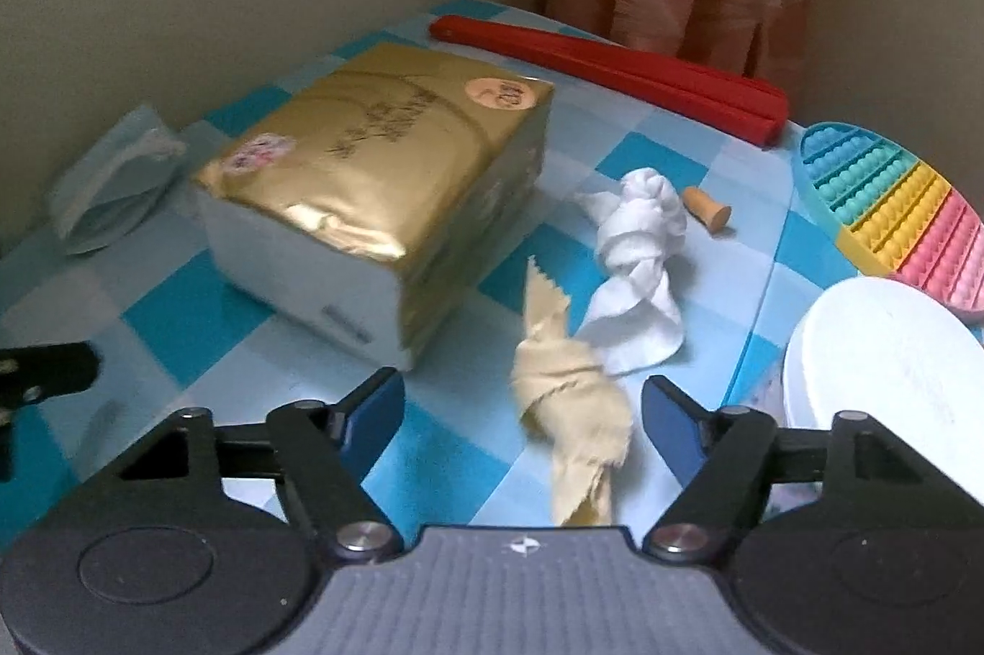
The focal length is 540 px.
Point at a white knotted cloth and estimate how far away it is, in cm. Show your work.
Location: (635, 267)
Opposite edges: (630, 173), (632, 370)
Apparent size = sqrt((632 - 630)^2 + (370 - 173)^2) = 197 px
True size: about 8.2 cm
Distance = focal length * true size / apparent size = 540 * 8.2 / 197 = 22.5 cm
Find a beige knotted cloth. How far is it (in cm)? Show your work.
Location: (571, 397)
Opposite edges: (520, 406), (610, 378)
Apparent size = sqrt((610 - 520)^2 + (406 - 378)^2) = 94 px
True size: about 3.1 cm
Distance = focal length * true size / apparent size = 540 * 3.1 / 94 = 17.8 cm
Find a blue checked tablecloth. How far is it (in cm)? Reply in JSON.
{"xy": [205, 331], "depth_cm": 18.3}
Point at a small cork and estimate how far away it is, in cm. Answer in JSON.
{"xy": [708, 211], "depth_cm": 26.4}
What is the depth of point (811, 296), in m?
0.245
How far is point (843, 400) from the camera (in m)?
0.120
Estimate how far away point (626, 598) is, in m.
0.051
